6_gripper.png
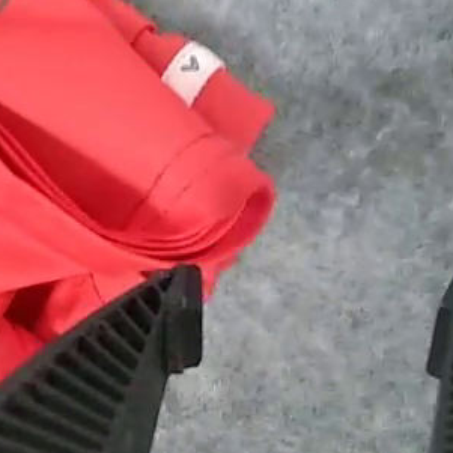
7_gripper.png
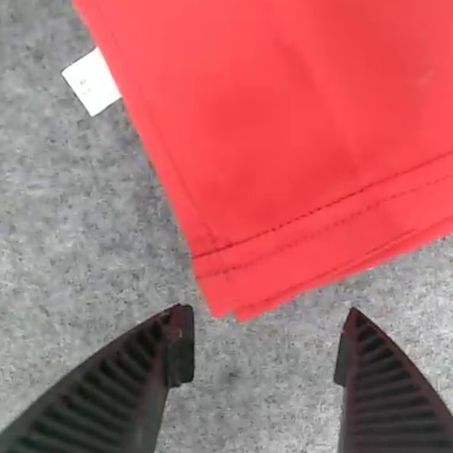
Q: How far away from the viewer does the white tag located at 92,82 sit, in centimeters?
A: about 13.9 cm
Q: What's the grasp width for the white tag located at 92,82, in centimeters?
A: about 1.1 cm
